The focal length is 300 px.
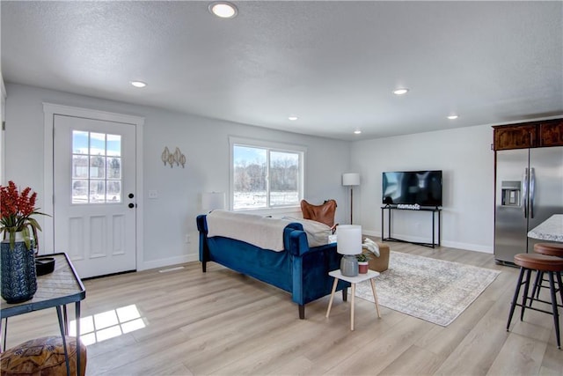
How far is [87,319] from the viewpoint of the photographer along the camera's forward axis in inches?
109

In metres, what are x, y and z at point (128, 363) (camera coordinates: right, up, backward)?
(-1.09, -1.25, -2.12)

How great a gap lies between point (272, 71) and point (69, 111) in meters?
2.69

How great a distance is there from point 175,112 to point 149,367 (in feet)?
11.8

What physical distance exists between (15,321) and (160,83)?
8.83ft

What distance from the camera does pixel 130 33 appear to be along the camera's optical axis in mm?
2189

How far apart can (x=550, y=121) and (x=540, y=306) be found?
9.22 ft

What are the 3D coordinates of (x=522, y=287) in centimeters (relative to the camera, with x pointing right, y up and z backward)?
(290, -120, -359)

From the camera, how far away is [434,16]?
1.97m

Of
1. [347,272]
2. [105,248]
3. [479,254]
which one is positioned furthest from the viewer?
[479,254]

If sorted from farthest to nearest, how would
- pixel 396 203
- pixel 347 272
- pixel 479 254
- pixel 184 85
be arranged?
pixel 396 203, pixel 479 254, pixel 184 85, pixel 347 272

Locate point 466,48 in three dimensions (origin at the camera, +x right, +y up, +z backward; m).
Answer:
(1.52, 1.14, -2.44)

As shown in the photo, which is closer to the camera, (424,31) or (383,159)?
(424,31)

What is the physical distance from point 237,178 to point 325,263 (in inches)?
119

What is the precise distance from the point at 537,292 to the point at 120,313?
4.29 metres

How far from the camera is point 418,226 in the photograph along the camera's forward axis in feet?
21.2

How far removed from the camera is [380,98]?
382cm

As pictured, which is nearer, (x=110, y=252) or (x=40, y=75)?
(x=40, y=75)

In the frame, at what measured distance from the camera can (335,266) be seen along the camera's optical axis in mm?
3033

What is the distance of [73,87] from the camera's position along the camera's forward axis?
3.49 m

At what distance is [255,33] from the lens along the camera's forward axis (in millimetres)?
2205

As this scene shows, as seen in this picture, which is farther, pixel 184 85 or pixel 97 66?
pixel 184 85

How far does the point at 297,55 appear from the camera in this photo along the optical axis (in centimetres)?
257
